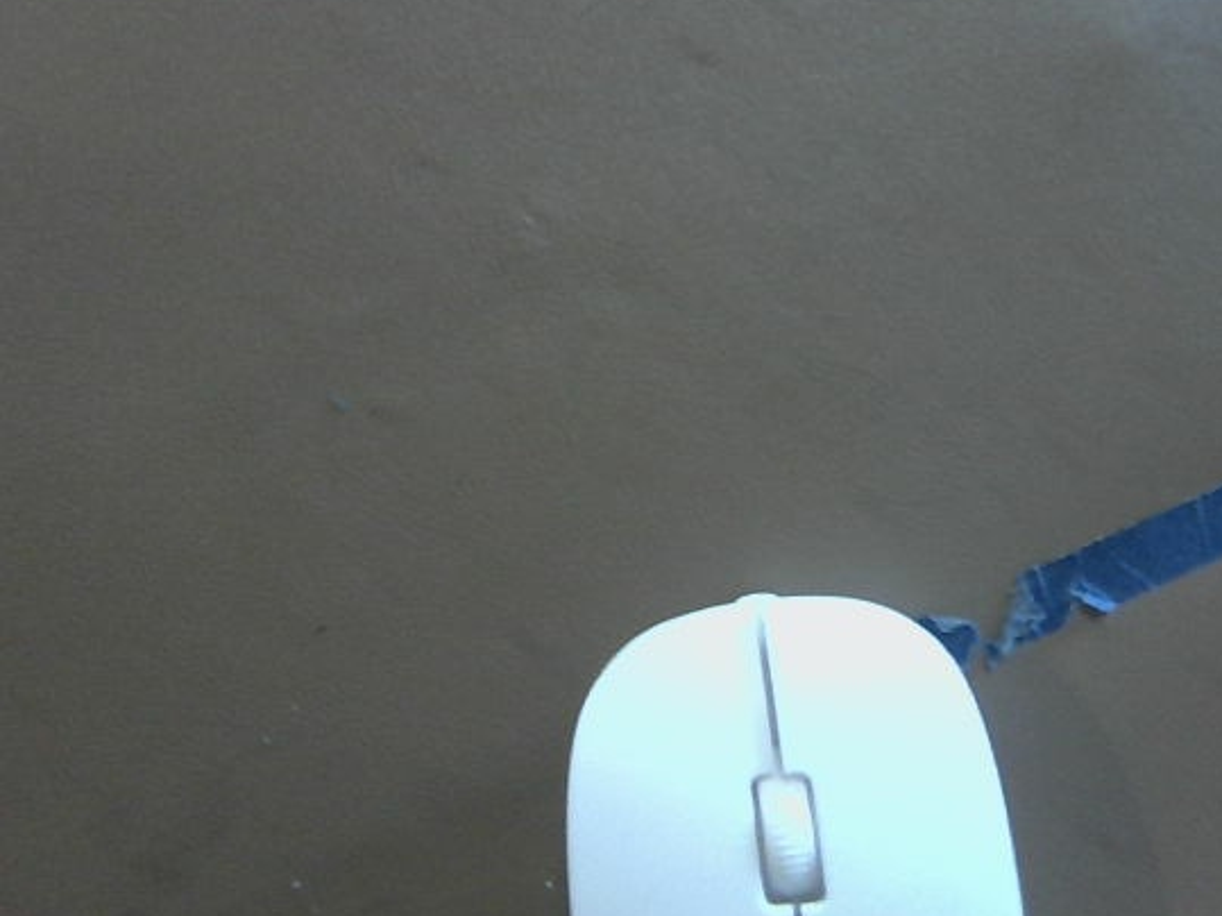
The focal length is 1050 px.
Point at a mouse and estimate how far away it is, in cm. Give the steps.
Pixel: (783, 762)
Opposite edges: (570, 760), (994, 760)
Apparent span = 994 − 570 = 424 px
Physical span ≈ 5.4 cm
Distance = focal length × physical span ÷ apparent span = 1050 × 5.4 ÷ 424 = 13.4 cm
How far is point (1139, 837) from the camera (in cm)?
15.5
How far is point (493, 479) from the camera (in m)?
0.150
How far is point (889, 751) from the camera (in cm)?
13.4
